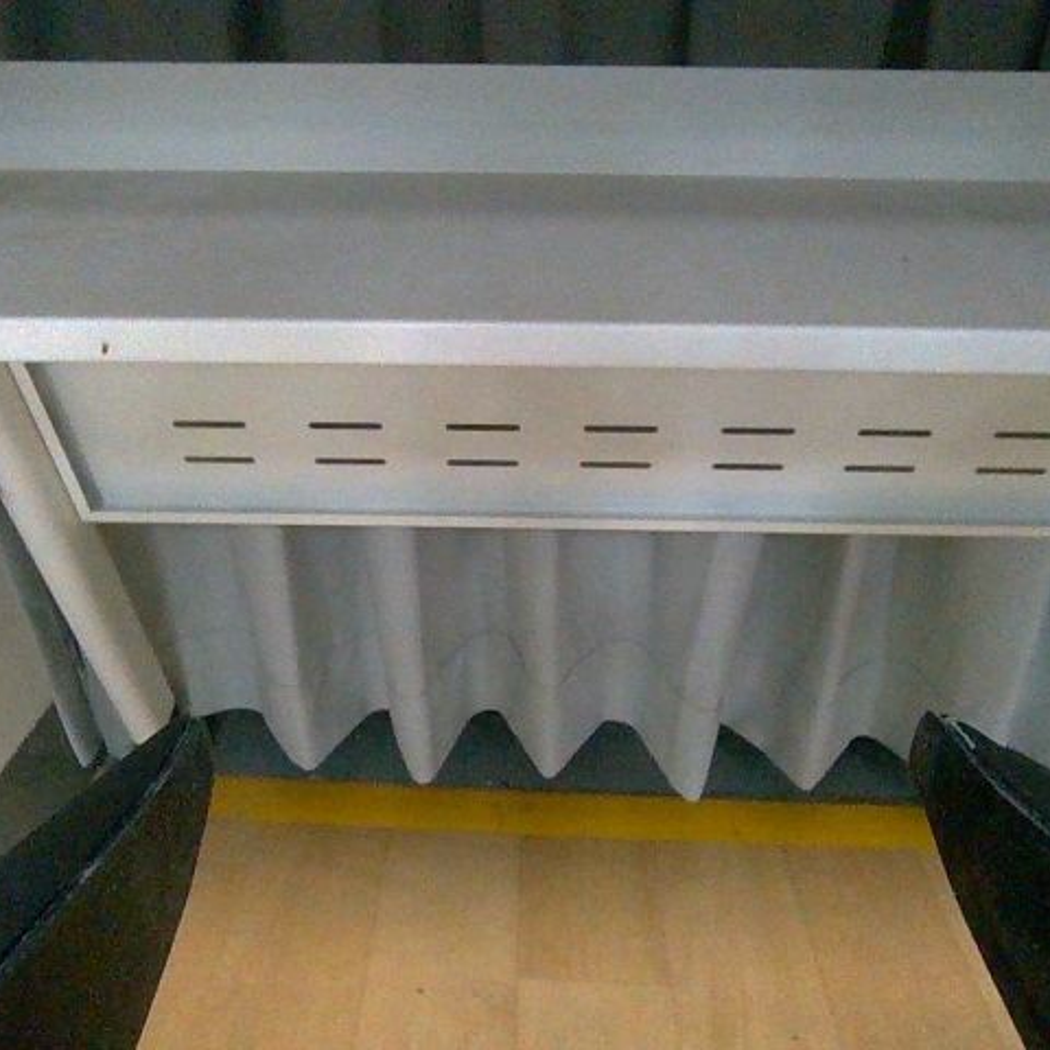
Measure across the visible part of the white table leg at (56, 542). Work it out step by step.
True size ≈ 4.1 cm
Edge pixels: (32, 556), (90, 525)
Apparent size = √((90 - 32)² + (556 - 525)²) = 66 px
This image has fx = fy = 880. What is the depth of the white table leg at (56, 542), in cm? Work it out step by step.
Depth = focal length · true size / apparent size = 880 · 4.1 / 66 = 54.7 cm
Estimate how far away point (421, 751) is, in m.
0.79
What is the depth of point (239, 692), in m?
0.81
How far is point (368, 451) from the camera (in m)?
0.56
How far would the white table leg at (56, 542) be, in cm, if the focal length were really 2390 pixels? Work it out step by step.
Depth = focal length · true size / apparent size = 2390 · 4.1 / 66 = 148.5 cm
